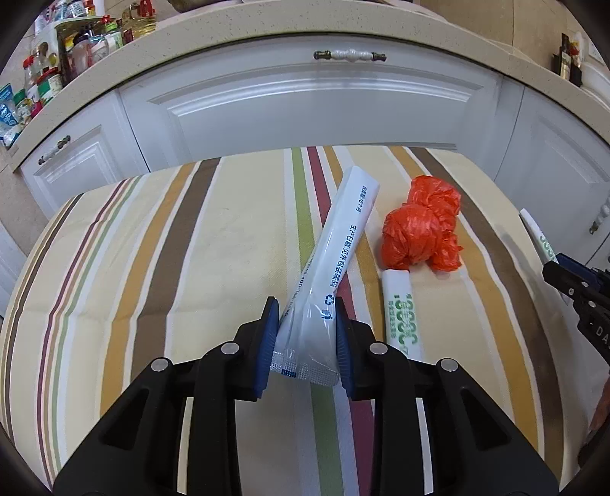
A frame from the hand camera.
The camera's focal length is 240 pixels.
From where this photo was taken, how far away is pixel (285, 341)?
Answer: 102 millimeters
Point to the crumpled orange plastic bag, then give the depth in millimeters. It may not be in the frame, in which case answer 'null'.
Answer: (419, 233), 131 millimeters
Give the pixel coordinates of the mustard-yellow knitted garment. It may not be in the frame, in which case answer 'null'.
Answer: null
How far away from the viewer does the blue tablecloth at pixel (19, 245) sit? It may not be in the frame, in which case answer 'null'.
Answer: null
Where in the image can you see a striped tablecloth? It may not be in the frame, in which case answer 'null'.
Answer: (172, 267)
